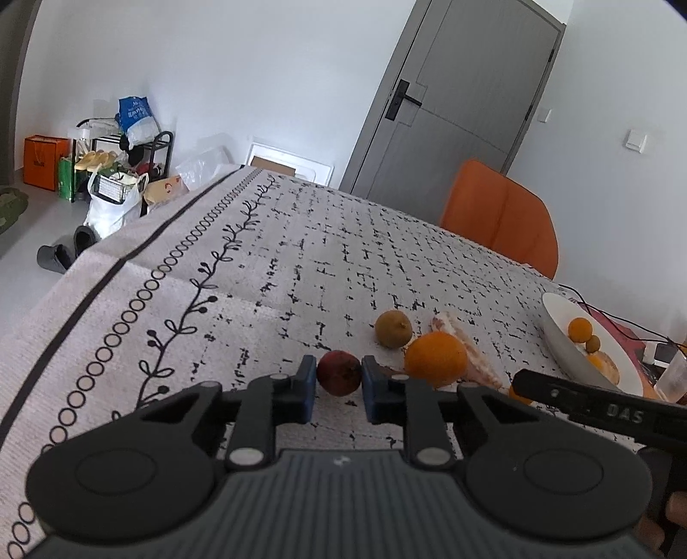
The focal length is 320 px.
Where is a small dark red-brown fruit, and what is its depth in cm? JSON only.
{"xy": [339, 371], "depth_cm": 13.5}
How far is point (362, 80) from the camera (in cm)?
139.0
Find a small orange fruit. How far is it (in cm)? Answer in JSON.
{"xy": [437, 357], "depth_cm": 18.9}
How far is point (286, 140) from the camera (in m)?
1.559
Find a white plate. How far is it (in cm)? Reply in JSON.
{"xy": [559, 311], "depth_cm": 38.0}
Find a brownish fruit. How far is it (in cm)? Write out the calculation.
Pixel: (392, 329)
Edges: (387, 311), (399, 347)
Size in pixels = √((399 - 387)² + (347 - 311)²) = 38 px
Actual size ≈ 2.8 cm
Distance = focal length · actual size / size in pixels = 320 · 2.8 / 38 = 23.6 cm
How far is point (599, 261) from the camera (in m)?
0.929
